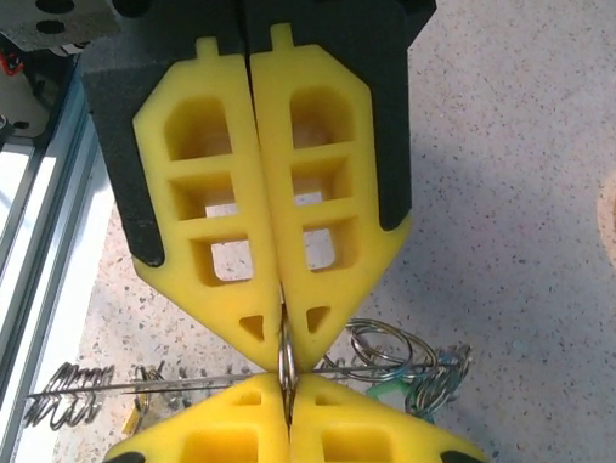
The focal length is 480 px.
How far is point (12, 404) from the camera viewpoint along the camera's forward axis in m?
0.258

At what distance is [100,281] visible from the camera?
29.3 cm

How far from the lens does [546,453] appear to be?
0.297 m

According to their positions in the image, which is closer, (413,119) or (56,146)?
(56,146)

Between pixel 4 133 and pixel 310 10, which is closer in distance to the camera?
pixel 310 10

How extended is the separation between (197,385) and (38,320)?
10.6cm

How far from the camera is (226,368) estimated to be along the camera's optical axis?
284 mm

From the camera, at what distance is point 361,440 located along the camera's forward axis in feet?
0.240

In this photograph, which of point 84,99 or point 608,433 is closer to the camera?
point 608,433

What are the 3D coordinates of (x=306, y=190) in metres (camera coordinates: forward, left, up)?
(0.094, 0.000, 0.008)

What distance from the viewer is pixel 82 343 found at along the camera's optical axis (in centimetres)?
27.5

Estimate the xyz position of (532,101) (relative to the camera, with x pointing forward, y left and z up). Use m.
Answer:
(0.434, -0.202, 0.117)

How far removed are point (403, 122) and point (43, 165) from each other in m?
0.314

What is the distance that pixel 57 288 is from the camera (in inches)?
11.43

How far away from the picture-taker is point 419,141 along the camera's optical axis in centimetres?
39.0

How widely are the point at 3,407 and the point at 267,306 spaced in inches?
9.75

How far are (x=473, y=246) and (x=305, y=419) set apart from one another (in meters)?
0.308
